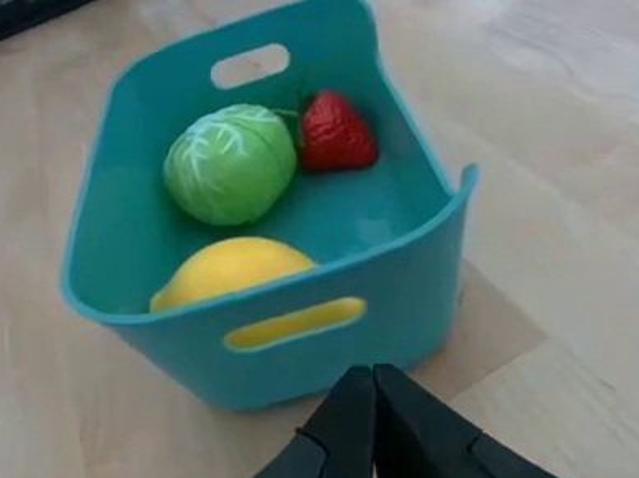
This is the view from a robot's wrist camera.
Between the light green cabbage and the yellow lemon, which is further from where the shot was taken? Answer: The light green cabbage.
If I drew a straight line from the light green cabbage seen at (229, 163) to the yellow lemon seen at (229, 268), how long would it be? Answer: 5.9 centimeters.
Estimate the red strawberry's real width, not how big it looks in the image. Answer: 3.0 centimeters.
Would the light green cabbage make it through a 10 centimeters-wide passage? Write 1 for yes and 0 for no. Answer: 1
